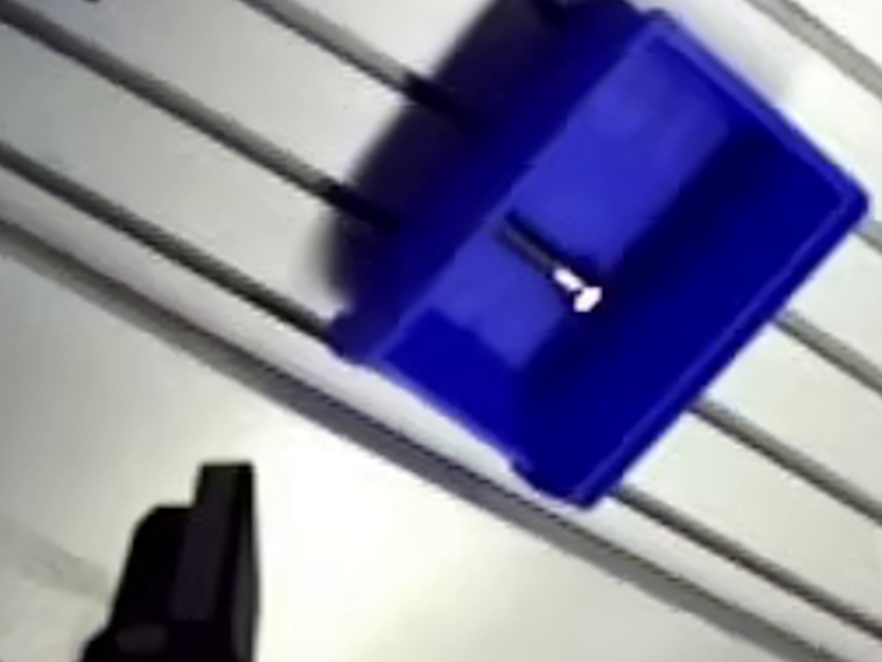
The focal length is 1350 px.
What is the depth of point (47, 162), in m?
0.493
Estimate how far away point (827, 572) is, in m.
0.578
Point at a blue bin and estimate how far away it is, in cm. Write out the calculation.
Pixel: (638, 159)
Edges: (469, 155), (724, 363)
Size in the image = sqrt((724 - 469)^2 + (363 - 155)^2) = 329 px
Real size: about 11.4 cm
Distance = focal length * real size / size in the image = 1350 * 11.4 / 329 = 46.8 cm
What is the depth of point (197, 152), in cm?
49.3
